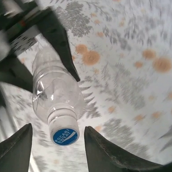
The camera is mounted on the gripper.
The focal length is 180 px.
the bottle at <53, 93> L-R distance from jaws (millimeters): left 7
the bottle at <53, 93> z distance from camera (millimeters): 197
